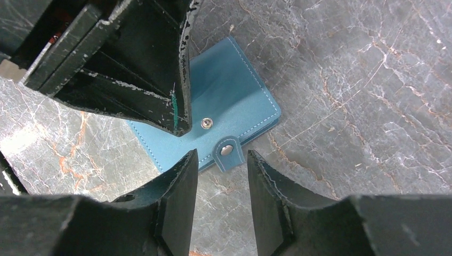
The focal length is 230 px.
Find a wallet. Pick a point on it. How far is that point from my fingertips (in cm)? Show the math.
Where the fingertips would meet: at (222, 154), depth ≈ 15.0 cm
Wallet: at (233, 101), depth ≈ 17.4 cm
Forward = object depth - fingertip depth = 17.4 - 15.0 = 2.4 cm
Right of the fingertips ≈ 0.8 cm
Down from the fingertips ≈ -3.8 cm
Total distance = sqrt(forward^2 + right^2 + down^2) = sqrt(2.4^2 + 0.8^2 + (-3.8)^2) = 4.6 cm
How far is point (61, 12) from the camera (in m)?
0.081
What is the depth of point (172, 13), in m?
0.086
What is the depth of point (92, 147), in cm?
19.7
